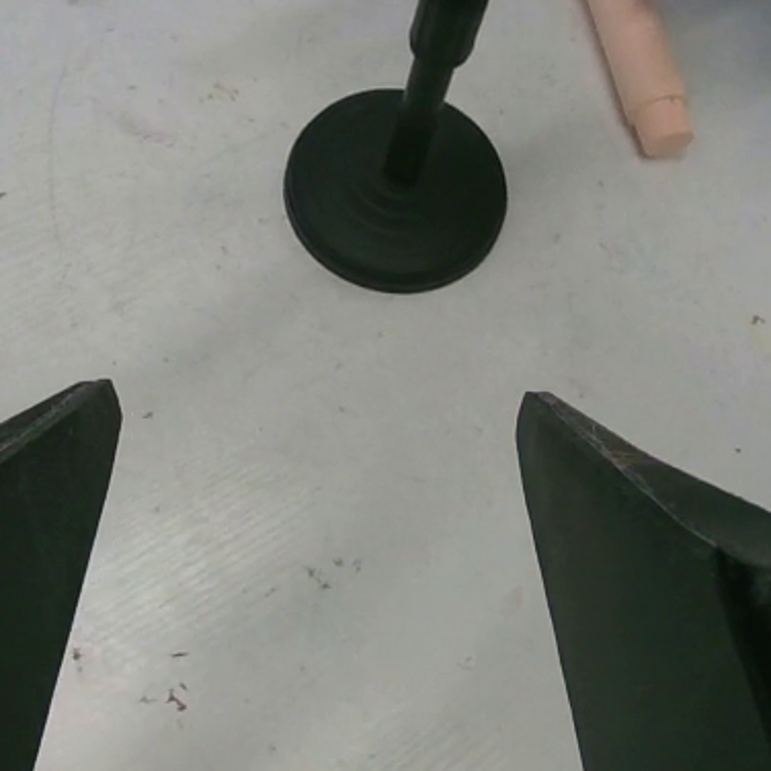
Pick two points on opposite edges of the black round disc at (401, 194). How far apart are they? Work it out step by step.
Physical size ~ 10.6 cm
Opposite edges: (290, 162), (501, 223)
Size in the image = sqrt((501 - 290)**2 + (223 - 162)**2) = 220 px
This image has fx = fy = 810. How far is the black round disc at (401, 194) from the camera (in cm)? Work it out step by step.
Distance from the camera = focal length * physical size / size in the image = 810 * 10.6 / 220 = 39.0 cm
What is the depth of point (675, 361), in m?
0.381
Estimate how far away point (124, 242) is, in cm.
37.8
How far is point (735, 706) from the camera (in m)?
0.067
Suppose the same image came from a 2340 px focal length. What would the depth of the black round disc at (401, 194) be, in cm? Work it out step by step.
Distance from the camera = focal length * physical size / size in the image = 2340 * 10.6 / 220 = 112.7 cm
